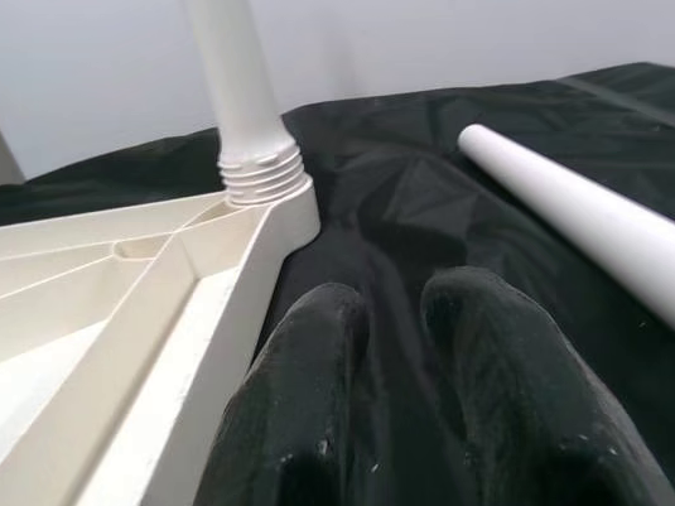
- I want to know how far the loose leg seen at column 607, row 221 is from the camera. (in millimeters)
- 195 mm
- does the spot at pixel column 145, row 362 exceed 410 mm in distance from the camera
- nope
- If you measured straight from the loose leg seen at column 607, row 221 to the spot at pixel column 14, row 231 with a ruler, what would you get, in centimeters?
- 32 cm
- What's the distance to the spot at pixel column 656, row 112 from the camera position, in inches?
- 14 in
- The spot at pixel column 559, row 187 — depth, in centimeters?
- 23 cm
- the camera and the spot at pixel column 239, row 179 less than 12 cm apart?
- nope
